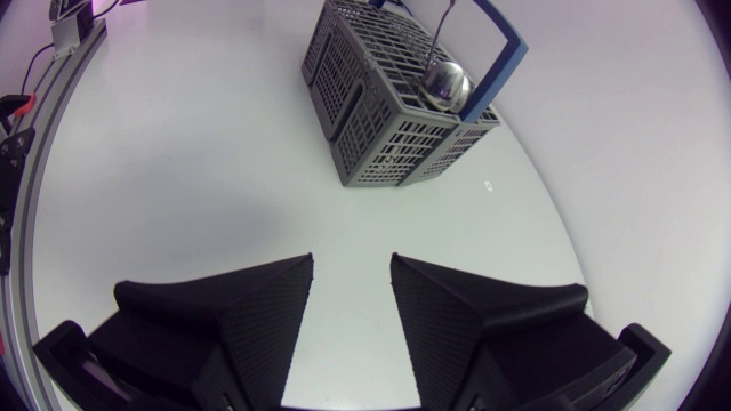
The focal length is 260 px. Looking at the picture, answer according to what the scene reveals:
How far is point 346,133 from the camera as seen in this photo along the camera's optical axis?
0.821 feet

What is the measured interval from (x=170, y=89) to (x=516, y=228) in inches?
21.28

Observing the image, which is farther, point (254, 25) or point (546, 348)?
point (254, 25)

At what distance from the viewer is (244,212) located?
214 mm

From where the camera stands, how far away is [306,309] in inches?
7.64

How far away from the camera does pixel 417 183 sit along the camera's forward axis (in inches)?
12.52

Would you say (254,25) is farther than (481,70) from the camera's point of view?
No

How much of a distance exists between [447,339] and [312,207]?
7.67 inches

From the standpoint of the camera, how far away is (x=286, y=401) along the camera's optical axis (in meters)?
0.147

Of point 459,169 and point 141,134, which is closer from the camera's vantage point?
point 141,134

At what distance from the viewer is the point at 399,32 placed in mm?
259

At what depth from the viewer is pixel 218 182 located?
21.7cm

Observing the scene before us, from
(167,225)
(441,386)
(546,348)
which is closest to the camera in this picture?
(546,348)

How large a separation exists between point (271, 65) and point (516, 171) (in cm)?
49.3

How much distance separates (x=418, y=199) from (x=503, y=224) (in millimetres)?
166

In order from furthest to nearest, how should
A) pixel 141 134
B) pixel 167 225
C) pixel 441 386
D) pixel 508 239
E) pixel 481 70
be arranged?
pixel 481 70
pixel 508 239
pixel 141 134
pixel 167 225
pixel 441 386

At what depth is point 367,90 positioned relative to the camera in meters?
0.212

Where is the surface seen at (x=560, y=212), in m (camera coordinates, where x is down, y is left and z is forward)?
(0.049, -0.496, 0.484)

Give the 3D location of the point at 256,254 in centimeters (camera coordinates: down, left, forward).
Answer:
(5.1, 8.2, 20.1)

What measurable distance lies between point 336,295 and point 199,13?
534 millimetres

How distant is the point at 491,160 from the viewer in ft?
1.425

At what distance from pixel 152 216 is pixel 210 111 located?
13.7 centimetres

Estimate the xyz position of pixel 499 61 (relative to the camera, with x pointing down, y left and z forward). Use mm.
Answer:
(-102, -112, 160)
